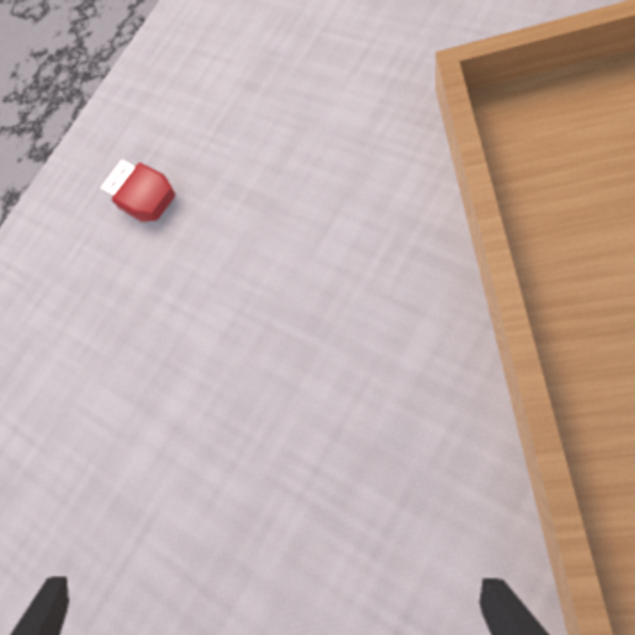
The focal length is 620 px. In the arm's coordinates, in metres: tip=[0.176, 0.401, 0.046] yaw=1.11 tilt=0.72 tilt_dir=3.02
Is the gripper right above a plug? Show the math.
Plug: pixel (140, 191)
Spot straight below the gripper: (340, 577)
Gap right in the image ≈ -0.068 m
Gap up in the image ≈ 0.136 m
Image right, in the arm's axes = (cos(yaw), sin(yaw)) = (cos(1.11), sin(1.11)) = (0.445, 0.896)
Image up, in the arm's axes = (-sin(yaw), cos(yaw)) = (-0.896, 0.445)
Move = gap right × image right + gap up × image up = -0.068 × (0.445, 0.896) + 0.136 × (-0.896, 0.445) = (-0.152, 0.000) m
Goal = tip + move = (0.176, 0.401) + (-0.152, 0.000) = (0.024, 0.401) m
Distance to move = √((-0.152)² + 0.000²) = 0.152 m
Lined up (within 0.02 m)? 0.152 ≥ 0.02, so no
